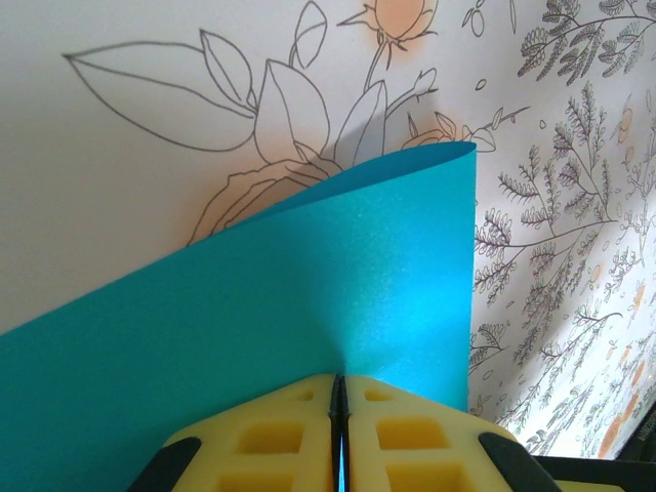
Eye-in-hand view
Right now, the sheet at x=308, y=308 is 3 cm from the gripper tips.
